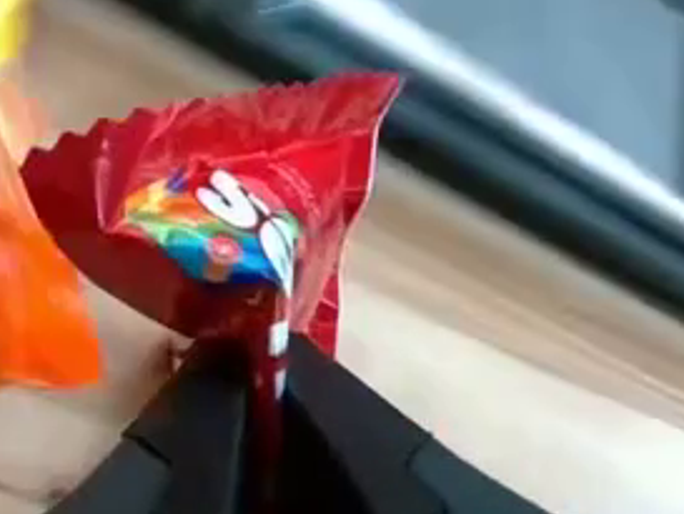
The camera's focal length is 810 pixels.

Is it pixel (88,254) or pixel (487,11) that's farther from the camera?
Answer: pixel (487,11)
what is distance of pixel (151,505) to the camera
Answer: roughly 2.4 inches
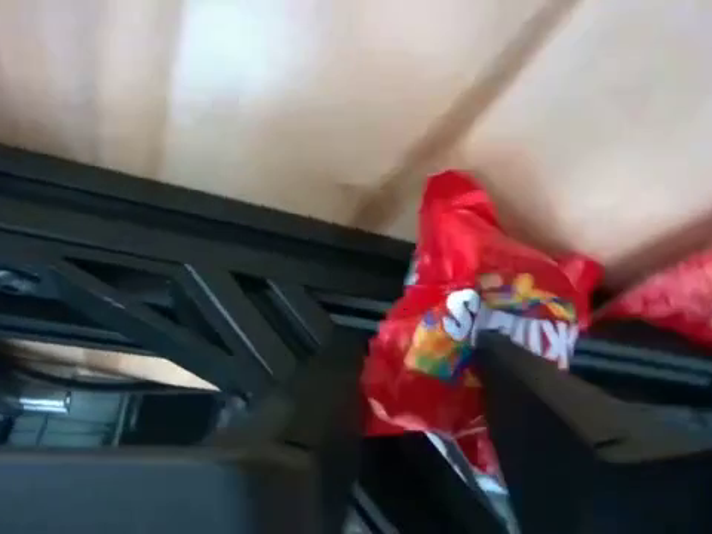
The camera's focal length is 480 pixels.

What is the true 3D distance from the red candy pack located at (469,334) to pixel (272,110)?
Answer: roughly 2.4 inches
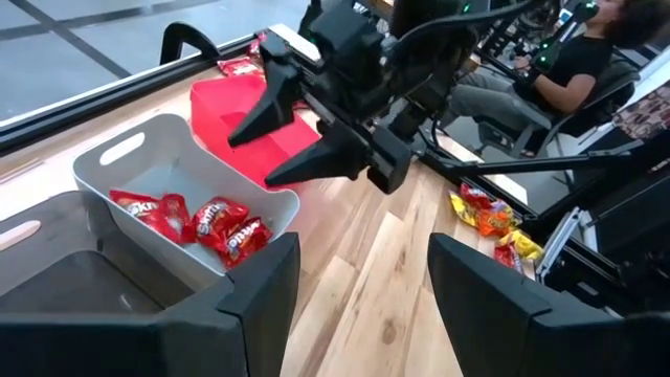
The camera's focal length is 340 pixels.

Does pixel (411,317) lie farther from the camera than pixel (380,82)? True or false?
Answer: true
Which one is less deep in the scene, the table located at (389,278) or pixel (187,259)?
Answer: pixel (187,259)
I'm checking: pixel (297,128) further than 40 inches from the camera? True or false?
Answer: false
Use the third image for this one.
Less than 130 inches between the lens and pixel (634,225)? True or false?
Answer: true
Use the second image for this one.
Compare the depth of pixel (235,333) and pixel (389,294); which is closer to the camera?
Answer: pixel (235,333)
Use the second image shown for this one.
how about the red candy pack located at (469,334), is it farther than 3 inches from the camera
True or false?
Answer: true
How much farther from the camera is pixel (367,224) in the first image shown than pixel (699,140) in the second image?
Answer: 4.8 inches
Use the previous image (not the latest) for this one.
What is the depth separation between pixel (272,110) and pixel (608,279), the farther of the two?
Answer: roughly 2.3 inches
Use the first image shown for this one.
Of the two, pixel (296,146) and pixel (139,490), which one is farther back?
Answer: pixel (296,146)
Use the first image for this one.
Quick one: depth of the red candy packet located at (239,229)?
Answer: roughly 3.8 inches
